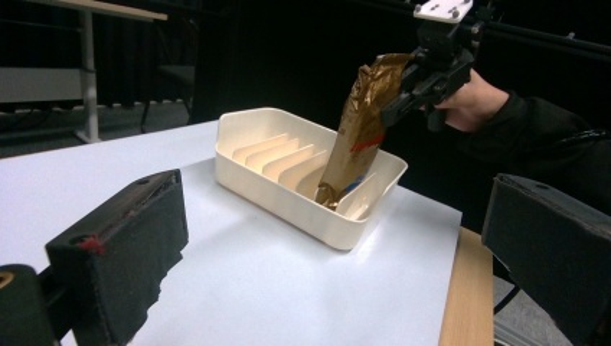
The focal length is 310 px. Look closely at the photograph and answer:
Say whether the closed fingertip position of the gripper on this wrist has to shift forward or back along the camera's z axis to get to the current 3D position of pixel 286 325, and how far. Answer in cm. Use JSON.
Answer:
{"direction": "forward", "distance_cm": 14.4}

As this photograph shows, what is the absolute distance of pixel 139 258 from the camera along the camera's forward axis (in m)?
0.07

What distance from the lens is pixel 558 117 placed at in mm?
398

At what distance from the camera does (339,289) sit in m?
0.31

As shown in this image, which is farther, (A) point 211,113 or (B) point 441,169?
(A) point 211,113

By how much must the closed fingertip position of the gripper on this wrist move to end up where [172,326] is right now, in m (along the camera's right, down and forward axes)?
(-0.109, 0.109, 0.119)

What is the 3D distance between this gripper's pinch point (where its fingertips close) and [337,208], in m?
0.22

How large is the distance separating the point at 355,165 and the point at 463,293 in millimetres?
206

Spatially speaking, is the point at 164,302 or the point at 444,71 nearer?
the point at 164,302

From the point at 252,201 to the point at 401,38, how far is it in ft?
3.27

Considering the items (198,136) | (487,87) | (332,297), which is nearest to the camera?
(332,297)

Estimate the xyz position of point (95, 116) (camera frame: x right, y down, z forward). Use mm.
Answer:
(-1100, -298, 1635)

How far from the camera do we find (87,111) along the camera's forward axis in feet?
5.24

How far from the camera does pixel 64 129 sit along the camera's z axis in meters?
1.77

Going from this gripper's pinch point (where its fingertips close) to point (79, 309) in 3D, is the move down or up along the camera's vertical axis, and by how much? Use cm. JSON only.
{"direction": "down", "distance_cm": 1.9}

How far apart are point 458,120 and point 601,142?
162 millimetres

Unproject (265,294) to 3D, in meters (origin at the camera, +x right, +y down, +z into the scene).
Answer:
(-0.034, 0.110, 0.280)

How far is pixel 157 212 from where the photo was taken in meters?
0.07

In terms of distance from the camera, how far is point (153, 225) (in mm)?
73

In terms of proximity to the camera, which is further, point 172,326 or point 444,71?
point 444,71

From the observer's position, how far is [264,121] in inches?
19.35

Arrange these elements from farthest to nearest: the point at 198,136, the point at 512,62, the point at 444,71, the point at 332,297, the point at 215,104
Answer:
1. the point at 215,104
2. the point at 512,62
3. the point at 198,136
4. the point at 444,71
5. the point at 332,297

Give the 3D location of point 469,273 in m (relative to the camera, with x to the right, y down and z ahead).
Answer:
(0.220, 0.135, 0.414)

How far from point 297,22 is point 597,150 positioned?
1.16 metres

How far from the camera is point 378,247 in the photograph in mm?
390

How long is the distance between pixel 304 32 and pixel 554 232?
4.449ft

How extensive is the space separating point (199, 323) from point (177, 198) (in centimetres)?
19.5
